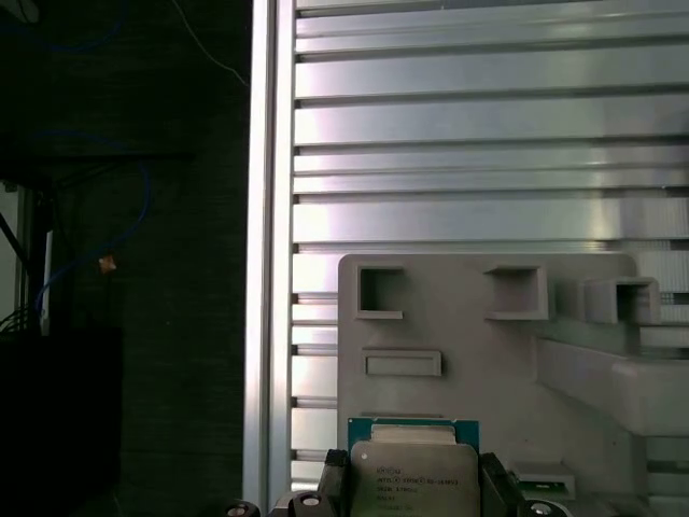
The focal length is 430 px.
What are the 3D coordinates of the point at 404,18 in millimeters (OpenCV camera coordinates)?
(48, -199, 342)

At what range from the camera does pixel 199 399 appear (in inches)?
49.71

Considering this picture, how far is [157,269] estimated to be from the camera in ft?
4.22

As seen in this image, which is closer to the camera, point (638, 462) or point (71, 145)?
point (638, 462)

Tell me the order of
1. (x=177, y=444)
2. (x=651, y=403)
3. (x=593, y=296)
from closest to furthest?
(x=651, y=403) < (x=593, y=296) < (x=177, y=444)

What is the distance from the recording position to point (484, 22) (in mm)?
338

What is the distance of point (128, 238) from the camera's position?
1296 millimetres

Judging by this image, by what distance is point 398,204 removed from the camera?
33.1 centimetres

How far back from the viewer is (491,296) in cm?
32.2

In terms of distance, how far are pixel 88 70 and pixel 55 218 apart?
19.02 inches

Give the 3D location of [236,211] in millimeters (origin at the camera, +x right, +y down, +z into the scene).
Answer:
(-327, -160, 1283)

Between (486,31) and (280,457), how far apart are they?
14.60 inches

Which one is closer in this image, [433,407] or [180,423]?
[433,407]

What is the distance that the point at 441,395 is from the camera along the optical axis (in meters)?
0.32

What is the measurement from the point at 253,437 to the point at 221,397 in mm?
1013

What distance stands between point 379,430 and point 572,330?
0.23 m

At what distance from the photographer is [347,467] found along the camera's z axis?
14.5 cm

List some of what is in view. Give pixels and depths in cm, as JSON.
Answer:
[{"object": "ribbed metal counter", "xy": [453, 130], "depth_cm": 33.2}, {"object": "floor", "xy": [183, 355], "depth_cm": 127.1}]
